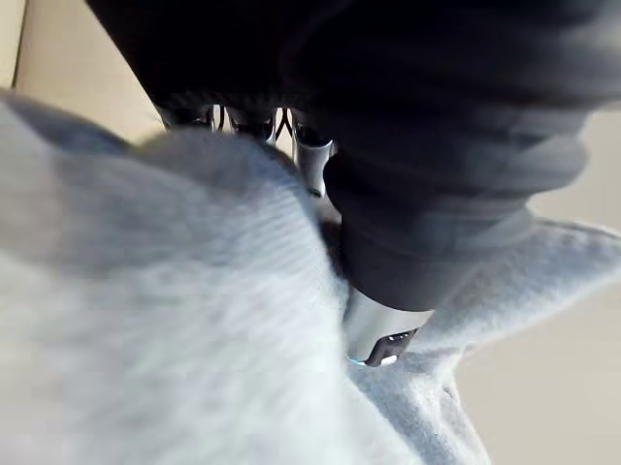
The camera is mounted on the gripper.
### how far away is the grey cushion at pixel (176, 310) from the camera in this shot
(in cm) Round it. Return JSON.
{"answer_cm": 4}

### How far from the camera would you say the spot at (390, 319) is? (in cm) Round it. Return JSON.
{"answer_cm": 8}

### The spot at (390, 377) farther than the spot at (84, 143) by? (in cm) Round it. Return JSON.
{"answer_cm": 6}

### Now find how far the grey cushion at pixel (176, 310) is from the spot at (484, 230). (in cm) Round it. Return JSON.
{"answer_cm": 6}

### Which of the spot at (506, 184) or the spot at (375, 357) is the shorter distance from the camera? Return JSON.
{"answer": "spot at (506, 184)"}

